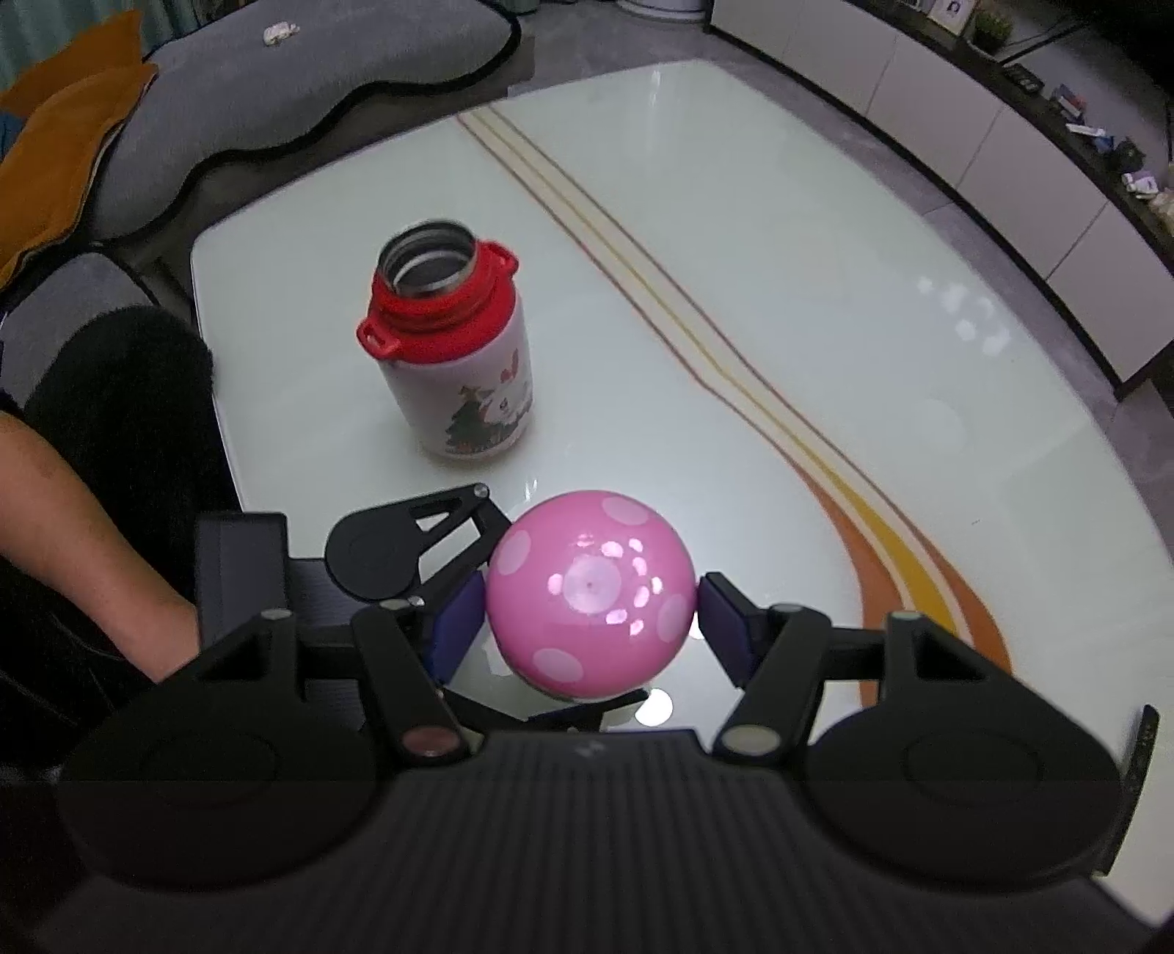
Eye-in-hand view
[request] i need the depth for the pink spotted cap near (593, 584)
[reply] Approx. 11.8 centimeters.
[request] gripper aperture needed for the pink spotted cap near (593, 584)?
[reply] Approx. 5.0 centimeters.
